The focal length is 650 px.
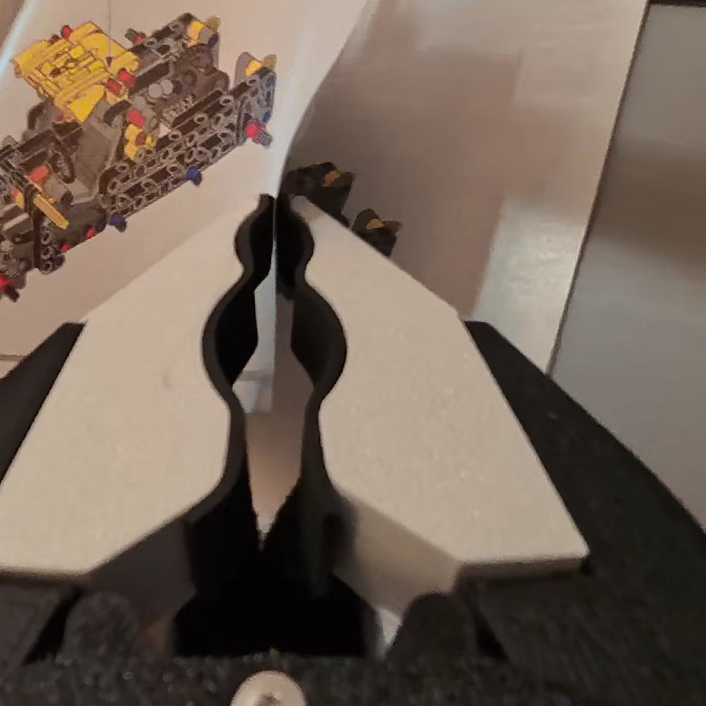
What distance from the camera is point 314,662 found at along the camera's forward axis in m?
0.06

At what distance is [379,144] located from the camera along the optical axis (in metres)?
0.20

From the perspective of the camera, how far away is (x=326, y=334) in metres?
0.10

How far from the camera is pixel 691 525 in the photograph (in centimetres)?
7.5

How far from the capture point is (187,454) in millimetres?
76

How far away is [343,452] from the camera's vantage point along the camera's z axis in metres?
0.08

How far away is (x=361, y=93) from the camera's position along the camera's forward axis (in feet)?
0.70

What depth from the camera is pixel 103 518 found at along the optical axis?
0.07 meters

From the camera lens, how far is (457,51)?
20.7cm
